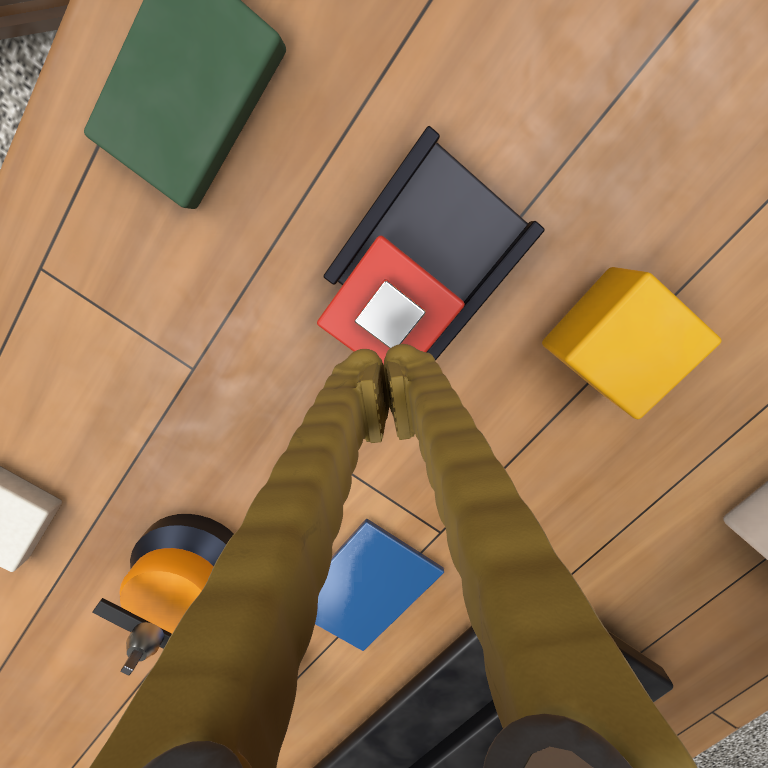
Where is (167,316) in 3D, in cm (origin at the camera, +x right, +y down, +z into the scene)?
(-18.1, -5.6, 35.6)

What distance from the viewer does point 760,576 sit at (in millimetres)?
439

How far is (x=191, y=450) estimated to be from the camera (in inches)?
15.65

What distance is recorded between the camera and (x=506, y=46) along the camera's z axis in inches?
11.47

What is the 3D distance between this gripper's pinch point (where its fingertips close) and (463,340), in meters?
0.15

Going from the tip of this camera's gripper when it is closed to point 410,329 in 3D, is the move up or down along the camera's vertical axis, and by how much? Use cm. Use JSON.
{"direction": "up", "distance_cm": 3.8}

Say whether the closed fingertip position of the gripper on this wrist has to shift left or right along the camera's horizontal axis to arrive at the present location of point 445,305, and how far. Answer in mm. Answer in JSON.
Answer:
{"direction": "right", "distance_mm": 41}

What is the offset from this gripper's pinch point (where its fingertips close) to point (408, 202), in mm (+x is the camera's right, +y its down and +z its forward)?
(16, -132, 74)

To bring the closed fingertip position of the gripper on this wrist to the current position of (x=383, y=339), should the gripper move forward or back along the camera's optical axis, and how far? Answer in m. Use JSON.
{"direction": "forward", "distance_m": 0.060}

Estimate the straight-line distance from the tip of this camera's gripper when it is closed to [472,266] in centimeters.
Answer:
14.2

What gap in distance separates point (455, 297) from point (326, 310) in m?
0.09

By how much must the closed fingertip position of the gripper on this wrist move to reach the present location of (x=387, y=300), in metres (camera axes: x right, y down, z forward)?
(0.001, -0.057, 0.051)

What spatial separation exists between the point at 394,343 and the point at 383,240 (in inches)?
2.70

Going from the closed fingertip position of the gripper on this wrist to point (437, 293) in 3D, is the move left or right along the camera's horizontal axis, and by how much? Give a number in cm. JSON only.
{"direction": "right", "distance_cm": 3.5}

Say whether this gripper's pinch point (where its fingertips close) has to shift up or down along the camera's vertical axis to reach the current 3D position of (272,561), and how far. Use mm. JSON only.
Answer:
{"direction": "down", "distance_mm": 38}

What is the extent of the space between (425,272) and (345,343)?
7.4 centimetres

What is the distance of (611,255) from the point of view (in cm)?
33.6

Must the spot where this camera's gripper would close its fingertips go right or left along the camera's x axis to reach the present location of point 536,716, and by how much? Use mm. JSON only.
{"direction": "right", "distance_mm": 18}

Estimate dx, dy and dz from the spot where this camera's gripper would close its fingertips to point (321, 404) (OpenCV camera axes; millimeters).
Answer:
(-28, 8, -52)

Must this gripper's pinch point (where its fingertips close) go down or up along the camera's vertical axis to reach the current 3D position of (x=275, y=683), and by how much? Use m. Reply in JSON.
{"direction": "down", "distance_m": 0.055}
